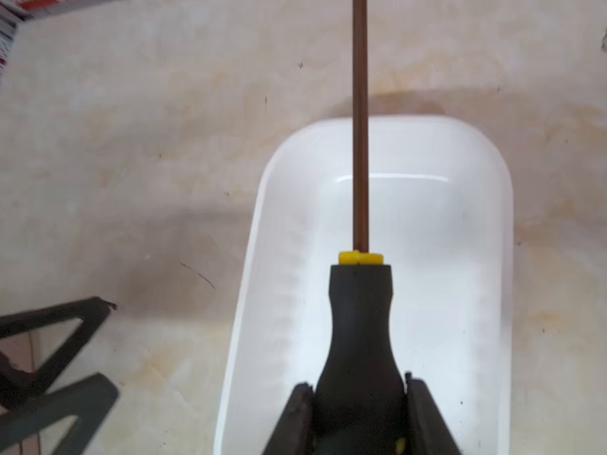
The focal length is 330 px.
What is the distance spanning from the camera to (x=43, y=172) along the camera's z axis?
460 mm

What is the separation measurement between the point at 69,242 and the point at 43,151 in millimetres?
135

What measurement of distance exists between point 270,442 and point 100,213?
15.40 inches

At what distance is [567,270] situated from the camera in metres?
0.20

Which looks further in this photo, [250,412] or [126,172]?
[126,172]

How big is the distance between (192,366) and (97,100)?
329 millimetres

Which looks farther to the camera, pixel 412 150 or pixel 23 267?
pixel 23 267

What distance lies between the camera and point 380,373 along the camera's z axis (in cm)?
8.4

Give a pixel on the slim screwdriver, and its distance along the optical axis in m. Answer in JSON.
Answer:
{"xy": [359, 300], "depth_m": 0.091}

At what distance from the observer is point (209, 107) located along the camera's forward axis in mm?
374

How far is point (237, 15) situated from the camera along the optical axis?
1.268 feet

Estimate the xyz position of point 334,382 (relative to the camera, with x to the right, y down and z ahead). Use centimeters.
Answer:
(0.9, 3.7, 8.6)

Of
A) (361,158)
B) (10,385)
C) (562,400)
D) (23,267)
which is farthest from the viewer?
(23,267)

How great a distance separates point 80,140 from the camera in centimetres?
44.7

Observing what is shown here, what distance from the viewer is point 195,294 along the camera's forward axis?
0.33 m

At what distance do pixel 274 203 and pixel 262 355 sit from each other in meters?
0.10

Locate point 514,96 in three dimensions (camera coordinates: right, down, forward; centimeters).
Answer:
(16.8, -9.8, 23.9)

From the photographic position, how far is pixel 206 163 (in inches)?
14.14
